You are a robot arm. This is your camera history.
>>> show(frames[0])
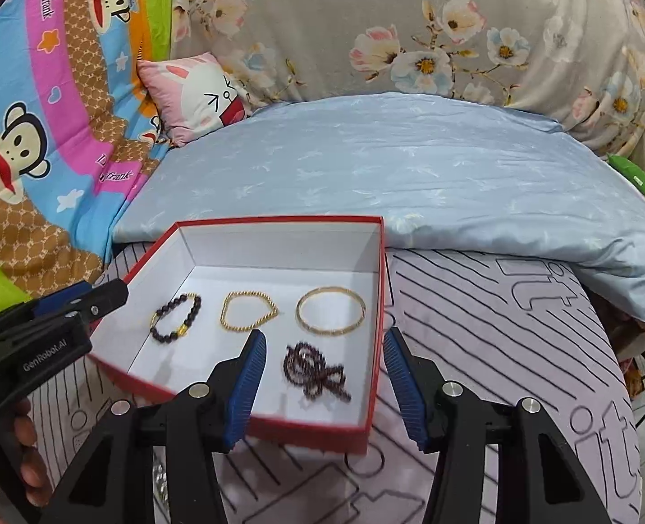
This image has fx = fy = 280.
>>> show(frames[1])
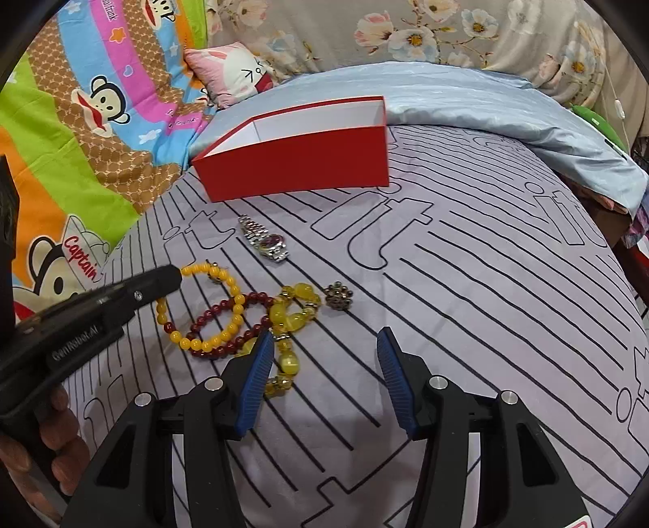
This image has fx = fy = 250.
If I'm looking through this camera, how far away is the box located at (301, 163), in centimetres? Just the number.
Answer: 23.7
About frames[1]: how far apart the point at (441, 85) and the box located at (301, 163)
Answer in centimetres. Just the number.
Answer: 61.0
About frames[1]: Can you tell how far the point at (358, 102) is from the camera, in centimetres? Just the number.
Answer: 32.0
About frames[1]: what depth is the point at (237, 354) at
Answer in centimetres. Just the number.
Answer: 14.9
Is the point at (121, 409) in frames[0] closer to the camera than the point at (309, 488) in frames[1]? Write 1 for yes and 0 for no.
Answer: 1
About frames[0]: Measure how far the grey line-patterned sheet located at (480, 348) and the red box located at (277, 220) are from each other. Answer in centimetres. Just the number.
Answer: 21.4
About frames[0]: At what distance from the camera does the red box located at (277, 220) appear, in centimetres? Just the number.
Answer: 26.3
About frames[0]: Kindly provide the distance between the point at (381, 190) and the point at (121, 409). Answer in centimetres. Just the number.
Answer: 34.4
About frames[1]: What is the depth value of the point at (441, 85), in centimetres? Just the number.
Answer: 50.8
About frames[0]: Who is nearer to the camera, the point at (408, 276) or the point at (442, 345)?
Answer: point at (442, 345)
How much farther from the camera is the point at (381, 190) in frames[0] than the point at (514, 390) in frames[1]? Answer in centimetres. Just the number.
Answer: 24.7
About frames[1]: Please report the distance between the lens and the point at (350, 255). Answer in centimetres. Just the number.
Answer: 18.9
